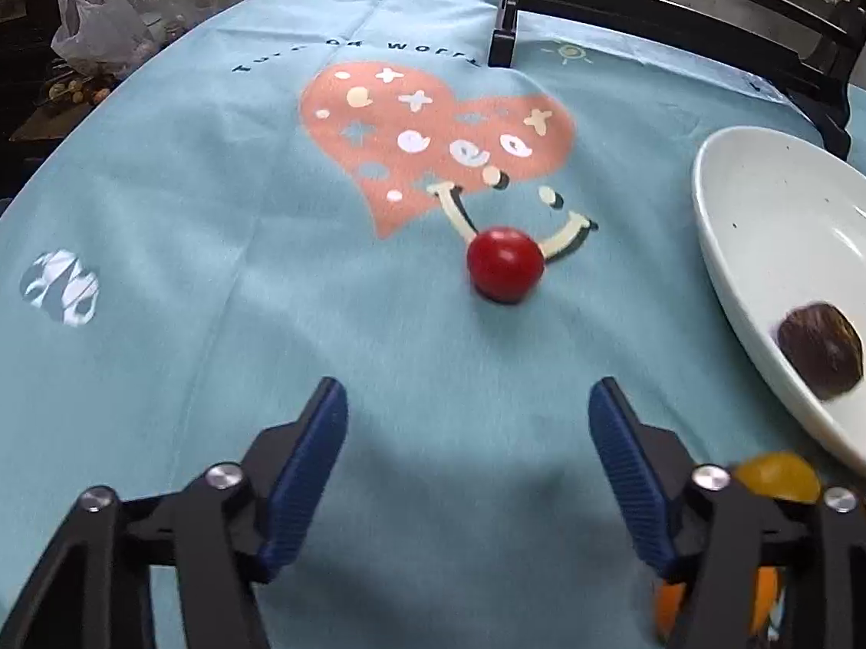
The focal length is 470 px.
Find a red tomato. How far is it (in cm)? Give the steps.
Position in the image: (502, 258)
Endpoints: (476, 236), (529, 289)
Size in pixels = sqrt((529 - 476)**2 + (289 - 236)**2) = 75 px
Physical size ~ 2.9 cm
Distance from the camera = focal length * physical size / size in pixels = 470 * 2.9 / 75 = 18.2 cm
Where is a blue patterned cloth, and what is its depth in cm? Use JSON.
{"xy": [238, 235], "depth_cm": 18.5}
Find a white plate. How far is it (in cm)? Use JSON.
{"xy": [792, 228], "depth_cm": 24.4}
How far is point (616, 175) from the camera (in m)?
0.247
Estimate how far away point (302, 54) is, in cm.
28.1
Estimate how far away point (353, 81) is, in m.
0.258
